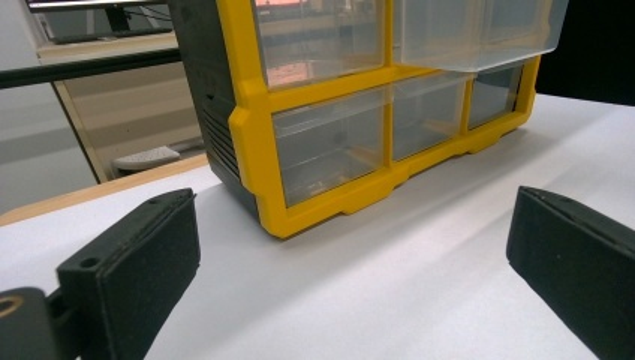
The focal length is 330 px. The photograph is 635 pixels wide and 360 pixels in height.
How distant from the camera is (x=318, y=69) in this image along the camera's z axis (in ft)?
0.789

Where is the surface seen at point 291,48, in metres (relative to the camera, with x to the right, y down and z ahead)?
(-0.018, -0.090, 0.223)

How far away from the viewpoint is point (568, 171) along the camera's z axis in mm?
331

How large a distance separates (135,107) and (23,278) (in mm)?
1192

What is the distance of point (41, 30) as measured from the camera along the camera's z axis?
1.350 m

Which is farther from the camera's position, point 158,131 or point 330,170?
point 158,131

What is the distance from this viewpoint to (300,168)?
0.871 feet

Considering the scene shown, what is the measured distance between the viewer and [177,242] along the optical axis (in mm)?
83

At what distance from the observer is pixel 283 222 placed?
255mm

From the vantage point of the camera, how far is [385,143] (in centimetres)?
30.7

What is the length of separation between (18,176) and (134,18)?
3.041ft

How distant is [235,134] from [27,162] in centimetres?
132.1

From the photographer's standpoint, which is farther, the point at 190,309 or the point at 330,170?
the point at 330,170

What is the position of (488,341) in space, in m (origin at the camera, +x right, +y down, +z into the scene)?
(0.094, 0.088, 0.178)

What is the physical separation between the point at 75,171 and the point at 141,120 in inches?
11.96

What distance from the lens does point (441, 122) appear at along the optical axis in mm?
352

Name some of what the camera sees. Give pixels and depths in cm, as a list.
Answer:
- organiser (255,135): 21.6 cm

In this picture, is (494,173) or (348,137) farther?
(494,173)
